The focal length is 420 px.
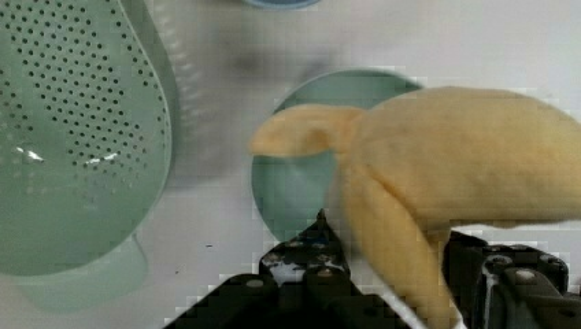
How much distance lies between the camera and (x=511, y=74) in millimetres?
325

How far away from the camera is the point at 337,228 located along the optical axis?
0.476ft

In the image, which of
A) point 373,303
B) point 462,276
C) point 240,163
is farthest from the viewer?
point 240,163

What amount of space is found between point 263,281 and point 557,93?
30.6 cm

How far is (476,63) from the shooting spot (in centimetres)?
32.8

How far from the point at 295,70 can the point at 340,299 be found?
0.261m

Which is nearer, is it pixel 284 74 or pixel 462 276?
pixel 462 276

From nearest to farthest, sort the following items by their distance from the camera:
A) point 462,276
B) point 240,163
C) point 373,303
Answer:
point 373,303, point 462,276, point 240,163

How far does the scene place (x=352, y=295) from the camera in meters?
0.100

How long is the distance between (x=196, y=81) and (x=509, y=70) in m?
0.242

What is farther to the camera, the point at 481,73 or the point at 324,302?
the point at 481,73

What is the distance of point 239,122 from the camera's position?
1.077ft

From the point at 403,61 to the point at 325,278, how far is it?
256mm

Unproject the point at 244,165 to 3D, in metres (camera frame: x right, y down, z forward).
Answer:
(-0.041, 0.003, 0.322)

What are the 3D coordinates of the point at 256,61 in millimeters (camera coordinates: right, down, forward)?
(-32, -79, 336)

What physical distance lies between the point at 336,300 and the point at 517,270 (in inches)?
2.28

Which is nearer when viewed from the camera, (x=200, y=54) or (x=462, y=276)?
(x=462, y=276)

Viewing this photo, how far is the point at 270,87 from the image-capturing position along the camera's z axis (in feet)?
1.088

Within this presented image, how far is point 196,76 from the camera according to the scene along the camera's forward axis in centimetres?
33.6

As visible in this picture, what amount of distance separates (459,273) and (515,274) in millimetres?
29

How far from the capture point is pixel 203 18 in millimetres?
344

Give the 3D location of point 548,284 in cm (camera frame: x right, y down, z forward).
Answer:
(6.4, 3.2, 10.9)

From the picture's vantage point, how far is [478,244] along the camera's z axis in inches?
5.49
